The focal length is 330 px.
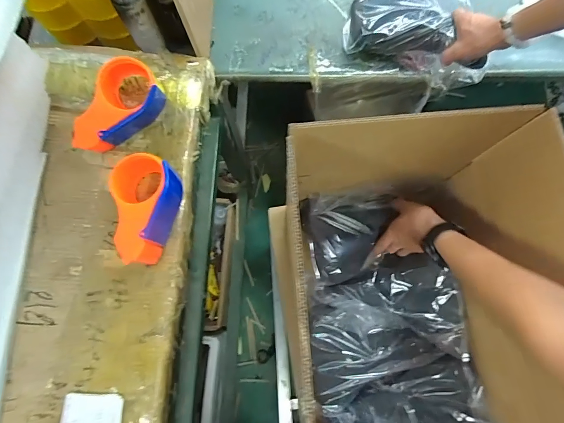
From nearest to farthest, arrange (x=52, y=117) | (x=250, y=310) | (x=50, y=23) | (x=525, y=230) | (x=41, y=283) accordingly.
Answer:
(x=525, y=230) → (x=41, y=283) → (x=52, y=117) → (x=50, y=23) → (x=250, y=310)

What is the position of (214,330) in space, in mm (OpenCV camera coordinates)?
(-218, 385, 1073)

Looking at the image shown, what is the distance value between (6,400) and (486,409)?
715mm

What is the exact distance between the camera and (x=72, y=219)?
517 millimetres

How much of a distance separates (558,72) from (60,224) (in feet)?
3.118

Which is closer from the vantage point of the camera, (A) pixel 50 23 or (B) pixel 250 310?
(A) pixel 50 23

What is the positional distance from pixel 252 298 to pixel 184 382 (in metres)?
0.692

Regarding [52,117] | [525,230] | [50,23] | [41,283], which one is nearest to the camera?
[525,230]

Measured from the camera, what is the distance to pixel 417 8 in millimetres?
591

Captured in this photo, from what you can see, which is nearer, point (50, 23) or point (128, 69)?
point (128, 69)

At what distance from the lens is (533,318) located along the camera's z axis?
11.71 inches

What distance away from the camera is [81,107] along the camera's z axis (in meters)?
0.544

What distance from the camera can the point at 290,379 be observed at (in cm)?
83.5

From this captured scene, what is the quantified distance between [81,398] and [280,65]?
0.650m

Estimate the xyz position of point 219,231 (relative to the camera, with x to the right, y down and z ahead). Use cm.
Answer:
(-23.6, 7.4, 124.9)

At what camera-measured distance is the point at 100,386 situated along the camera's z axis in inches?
18.11

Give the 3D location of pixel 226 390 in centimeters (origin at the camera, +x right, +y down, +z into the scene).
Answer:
(-19.6, 63.4, 117.5)

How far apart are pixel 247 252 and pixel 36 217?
828mm

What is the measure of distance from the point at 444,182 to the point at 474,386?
34.7 cm

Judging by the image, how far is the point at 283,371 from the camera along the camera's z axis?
2.745 ft

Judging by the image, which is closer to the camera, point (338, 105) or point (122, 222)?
point (122, 222)

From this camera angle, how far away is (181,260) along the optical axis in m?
0.498

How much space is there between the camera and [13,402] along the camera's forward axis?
1.493 feet
